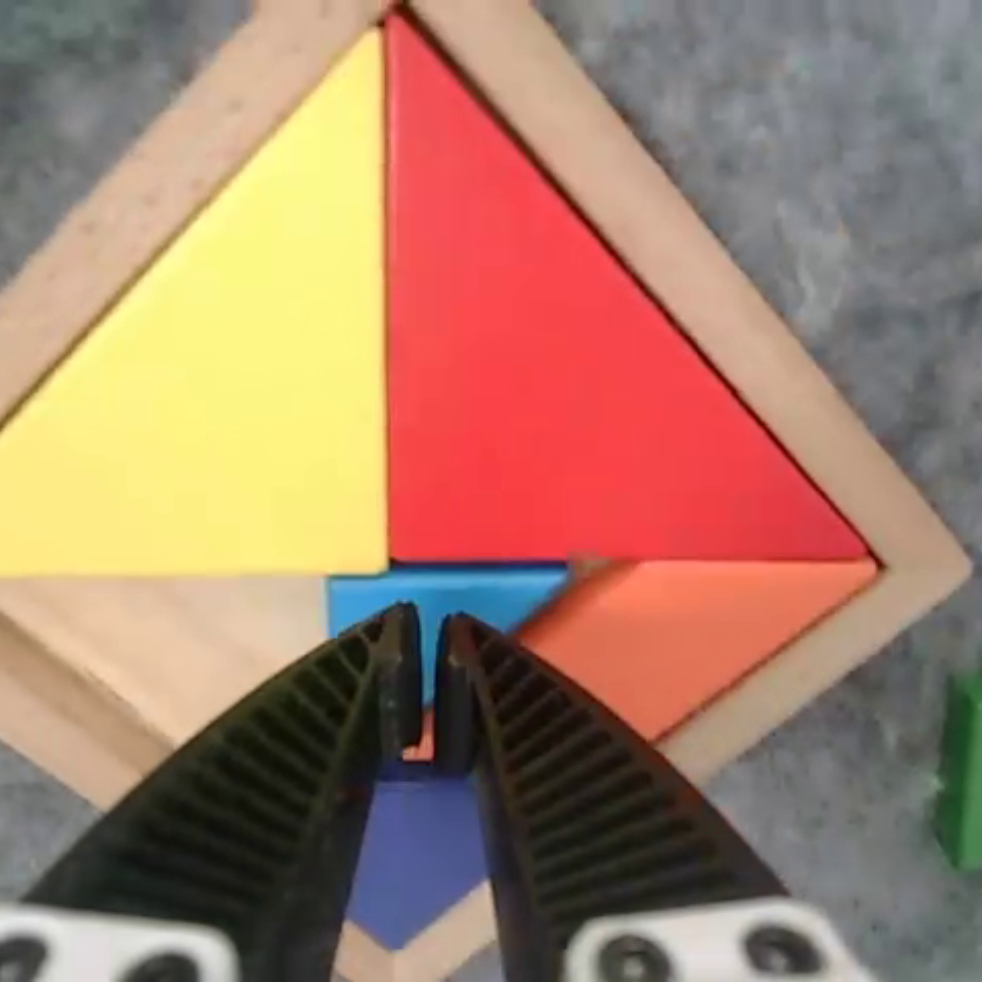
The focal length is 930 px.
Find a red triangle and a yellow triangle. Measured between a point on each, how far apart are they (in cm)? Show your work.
Red triangle: at (565, 428), depth ≈ 12.6 cm
Yellow triangle: at (207, 438), depth ≈ 12.3 cm
Offset in the image plane ≈ 4.8 cm
Depth offset = 12.6 − 12.3 = 0.3 cm
Straight-line distance = √(offset in the image plane² + depth offset²) = √(4.8² + 0.3²) = 4.8 cm
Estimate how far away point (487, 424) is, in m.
0.124
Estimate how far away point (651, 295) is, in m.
0.123
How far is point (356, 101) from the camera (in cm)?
10.9
